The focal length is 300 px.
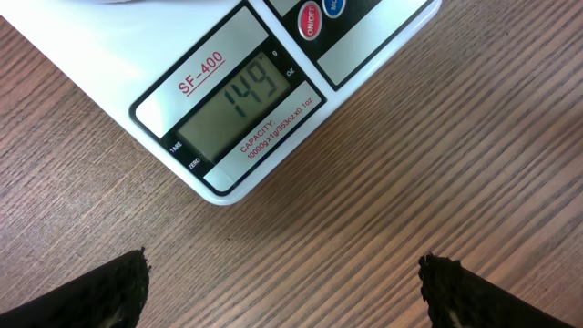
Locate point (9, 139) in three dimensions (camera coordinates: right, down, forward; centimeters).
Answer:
(-13.2, -1.1, 13.7)

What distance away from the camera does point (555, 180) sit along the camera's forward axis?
0.605 feet

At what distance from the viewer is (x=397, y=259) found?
0.584ft

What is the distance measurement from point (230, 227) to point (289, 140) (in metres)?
0.06

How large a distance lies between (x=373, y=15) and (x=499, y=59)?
87 millimetres

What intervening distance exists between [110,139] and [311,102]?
99 mm

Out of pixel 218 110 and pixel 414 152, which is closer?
pixel 218 110

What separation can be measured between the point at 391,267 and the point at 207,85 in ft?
0.48

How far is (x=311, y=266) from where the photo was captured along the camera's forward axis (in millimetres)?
170

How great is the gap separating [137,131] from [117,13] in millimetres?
46

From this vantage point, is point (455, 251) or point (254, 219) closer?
point (254, 219)

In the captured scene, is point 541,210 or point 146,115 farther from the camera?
point 541,210

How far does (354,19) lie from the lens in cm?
13.2

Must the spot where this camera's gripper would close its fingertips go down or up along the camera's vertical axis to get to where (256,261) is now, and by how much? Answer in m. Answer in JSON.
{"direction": "down", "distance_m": 0.020}

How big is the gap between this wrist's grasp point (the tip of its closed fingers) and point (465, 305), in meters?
0.05

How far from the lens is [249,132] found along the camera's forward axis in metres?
0.13

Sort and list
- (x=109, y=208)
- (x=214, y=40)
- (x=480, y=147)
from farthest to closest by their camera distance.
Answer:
(x=480, y=147), (x=109, y=208), (x=214, y=40)

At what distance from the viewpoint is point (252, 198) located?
0.16m

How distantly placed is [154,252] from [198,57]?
103mm

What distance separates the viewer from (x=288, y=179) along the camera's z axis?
0.524ft

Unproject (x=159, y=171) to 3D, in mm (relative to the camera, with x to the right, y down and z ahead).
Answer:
(-67, 4, 149)

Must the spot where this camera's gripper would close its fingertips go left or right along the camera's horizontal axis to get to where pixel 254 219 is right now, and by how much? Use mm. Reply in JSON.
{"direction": "left", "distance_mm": 20}

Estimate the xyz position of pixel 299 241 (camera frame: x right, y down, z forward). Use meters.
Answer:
(0.004, 0.044, 0.167)

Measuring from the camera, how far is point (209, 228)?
158 millimetres

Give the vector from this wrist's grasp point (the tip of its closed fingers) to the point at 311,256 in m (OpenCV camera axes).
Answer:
(0.012, 0.019, 0.074)

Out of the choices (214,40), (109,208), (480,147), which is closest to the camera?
(214,40)

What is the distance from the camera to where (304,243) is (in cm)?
16.8
